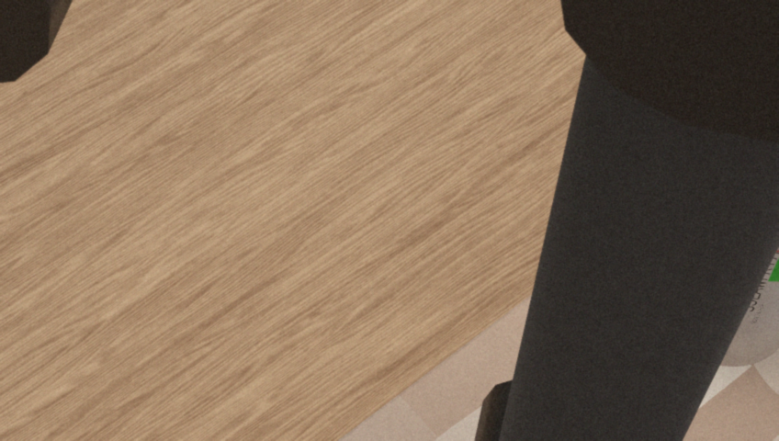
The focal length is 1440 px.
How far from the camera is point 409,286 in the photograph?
1591 mm

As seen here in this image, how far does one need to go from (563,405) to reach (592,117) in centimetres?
15.2

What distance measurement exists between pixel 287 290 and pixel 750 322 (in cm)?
86.7

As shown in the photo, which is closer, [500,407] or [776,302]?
[500,407]

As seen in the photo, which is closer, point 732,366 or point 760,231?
point 760,231

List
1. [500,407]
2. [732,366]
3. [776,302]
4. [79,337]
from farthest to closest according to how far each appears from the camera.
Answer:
1. [79,337]
2. [732,366]
3. [776,302]
4. [500,407]

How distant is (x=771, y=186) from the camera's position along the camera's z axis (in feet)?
1.246

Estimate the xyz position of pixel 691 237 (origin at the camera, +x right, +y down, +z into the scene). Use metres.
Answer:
(0.083, 0.005, 0.397)

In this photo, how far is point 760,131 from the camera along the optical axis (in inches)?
12.92

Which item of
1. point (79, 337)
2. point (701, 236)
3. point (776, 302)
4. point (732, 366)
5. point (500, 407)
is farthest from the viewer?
point (79, 337)

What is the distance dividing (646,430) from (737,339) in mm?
302

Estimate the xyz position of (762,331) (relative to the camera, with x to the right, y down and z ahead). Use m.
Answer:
(0.203, 0.060, 0.784)

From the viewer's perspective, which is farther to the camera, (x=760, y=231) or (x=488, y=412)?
(x=488, y=412)

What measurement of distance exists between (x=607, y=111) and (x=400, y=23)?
1.429m

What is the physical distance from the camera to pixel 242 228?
5.343 feet

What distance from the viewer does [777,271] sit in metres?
0.729

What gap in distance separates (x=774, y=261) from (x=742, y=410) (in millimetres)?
121

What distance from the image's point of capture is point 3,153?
168.0 centimetres

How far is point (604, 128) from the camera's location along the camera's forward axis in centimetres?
38.5

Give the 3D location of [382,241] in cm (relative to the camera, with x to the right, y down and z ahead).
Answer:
(-0.8, 2.3, 162.1)

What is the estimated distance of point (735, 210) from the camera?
1.261 feet

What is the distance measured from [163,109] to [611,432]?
1.272 m

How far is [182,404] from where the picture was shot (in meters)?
1.512
